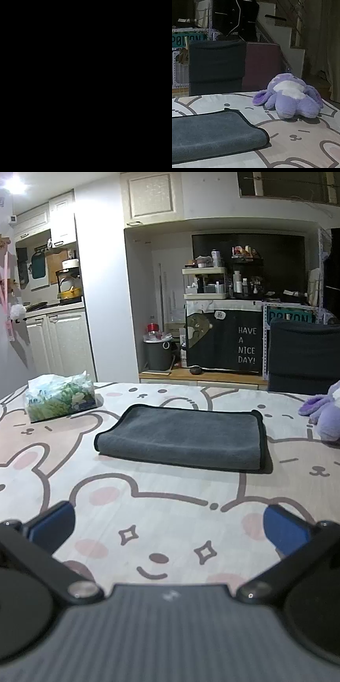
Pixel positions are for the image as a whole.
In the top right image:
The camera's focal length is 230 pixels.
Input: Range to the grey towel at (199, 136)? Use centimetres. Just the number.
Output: 51.1
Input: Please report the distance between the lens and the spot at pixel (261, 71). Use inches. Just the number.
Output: 89.8
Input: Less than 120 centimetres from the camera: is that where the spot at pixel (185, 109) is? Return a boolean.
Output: true
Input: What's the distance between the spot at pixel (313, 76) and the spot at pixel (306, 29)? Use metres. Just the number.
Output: 0.685
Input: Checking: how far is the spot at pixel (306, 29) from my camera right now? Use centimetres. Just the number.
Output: 309.1
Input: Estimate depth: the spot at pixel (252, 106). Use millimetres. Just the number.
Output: 742
